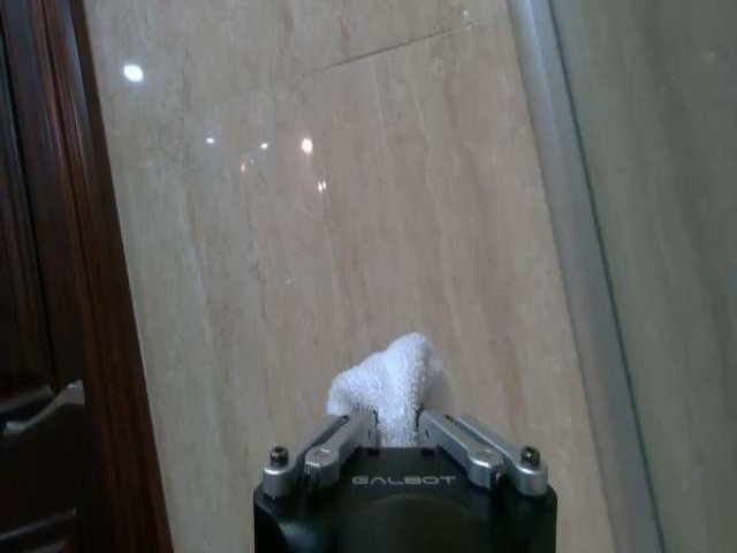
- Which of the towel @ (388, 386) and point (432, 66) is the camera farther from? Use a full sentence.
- Of the two, the towel @ (388, 386) and point (432, 66), the farther is point (432, 66).
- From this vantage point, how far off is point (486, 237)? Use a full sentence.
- The scene depth at point (486, 237) is 17.2 in.
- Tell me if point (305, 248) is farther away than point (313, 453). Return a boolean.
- true
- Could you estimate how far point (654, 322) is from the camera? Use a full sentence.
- The estimated depth of point (654, 322) from the camera is 16.6 in.
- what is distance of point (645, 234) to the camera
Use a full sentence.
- The photo places point (645, 234) at a depth of 16.8 in.
